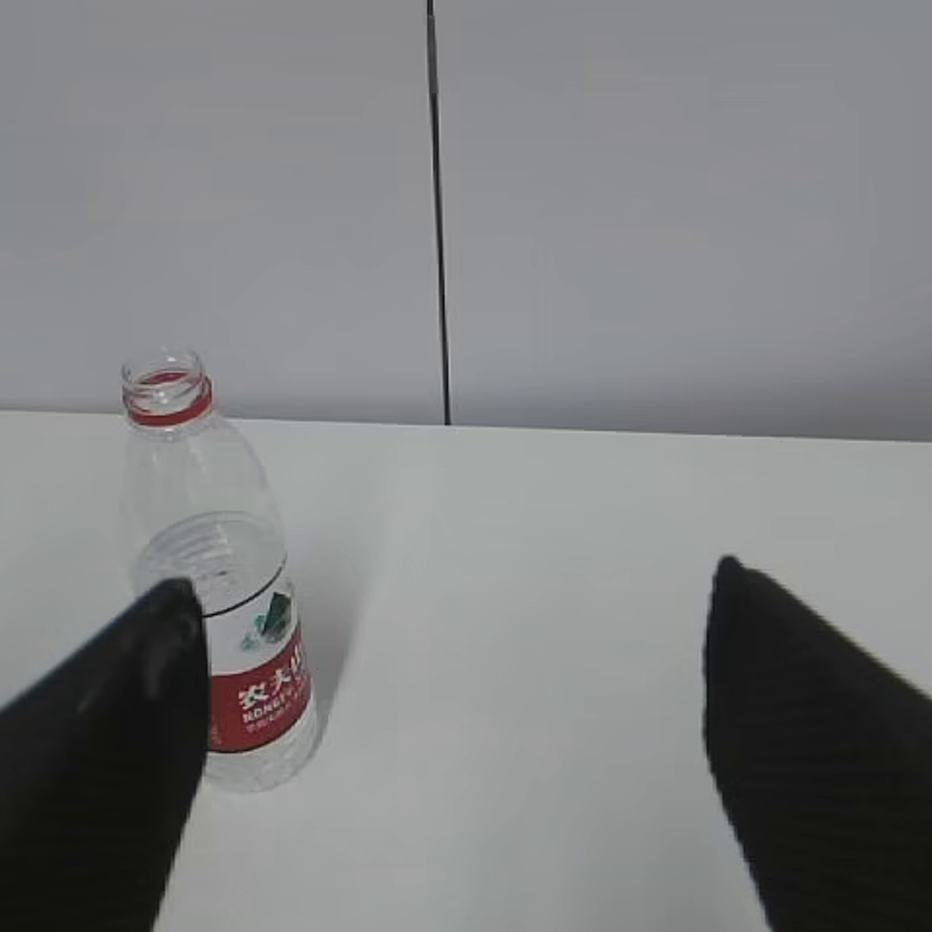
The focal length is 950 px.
[request] Quick sanity check: is the bottle closer than 100 mm to the end effector tips?
Options: Yes | No
[reply] No
